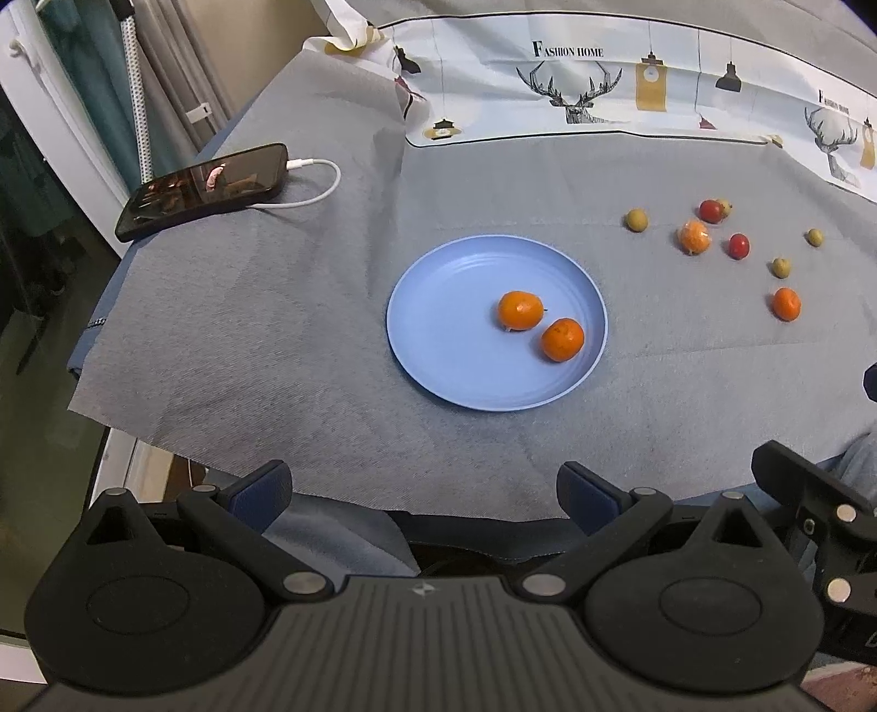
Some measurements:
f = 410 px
Imagine walking toward the camera from a point far beyond both objects along its line of sight. Which would you reach second, the small yellow-green fruit near x=637, y=220 or the black phone?
the black phone

Which way would a fan aimed from the small yellow-green fruit near x=637, y=220 at the black phone push the air, right or left as seen by the camera?
left

Which side of the orange fruit near x=564, y=337 needs a block so the black phone can't slide sideways into it, left or right, from the camera's view?
left

The small yellow-green fruit near x=637, y=220 would linger in the frame longest under a pan in which direction, left or right?
right

